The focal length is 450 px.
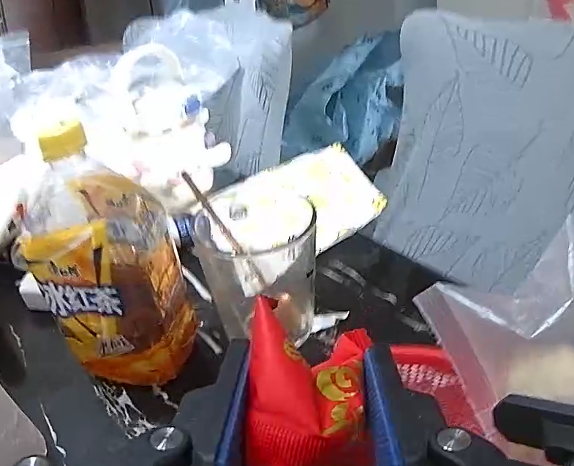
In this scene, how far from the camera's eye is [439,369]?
25.5cm

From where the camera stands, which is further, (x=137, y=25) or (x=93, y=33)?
(x=93, y=33)

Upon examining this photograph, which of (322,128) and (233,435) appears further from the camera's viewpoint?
(322,128)

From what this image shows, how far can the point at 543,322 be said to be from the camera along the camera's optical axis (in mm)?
138

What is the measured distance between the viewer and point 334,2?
6.490ft

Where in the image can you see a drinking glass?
(266, 271)

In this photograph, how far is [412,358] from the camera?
26.0 cm

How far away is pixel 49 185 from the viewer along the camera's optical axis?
0.813 feet

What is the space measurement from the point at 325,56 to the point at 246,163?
165.6 centimetres

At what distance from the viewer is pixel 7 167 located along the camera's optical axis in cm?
45.2

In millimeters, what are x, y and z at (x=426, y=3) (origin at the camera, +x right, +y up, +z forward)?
(573, 963, 1634)

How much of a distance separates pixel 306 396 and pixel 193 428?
0.031 m

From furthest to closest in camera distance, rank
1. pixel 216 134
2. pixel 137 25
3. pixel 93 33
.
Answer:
pixel 93 33, pixel 137 25, pixel 216 134

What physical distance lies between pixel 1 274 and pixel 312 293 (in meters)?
0.378

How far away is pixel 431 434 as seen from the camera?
78 mm

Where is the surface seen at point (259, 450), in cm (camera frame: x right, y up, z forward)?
(-0.7, -5.0, 9.5)

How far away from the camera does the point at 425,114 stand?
1.982 feet

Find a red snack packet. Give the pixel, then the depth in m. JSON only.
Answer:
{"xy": [301, 402], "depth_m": 0.100}

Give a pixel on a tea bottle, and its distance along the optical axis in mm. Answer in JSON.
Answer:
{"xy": [110, 278], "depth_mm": 253}

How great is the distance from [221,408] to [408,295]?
12.59 inches
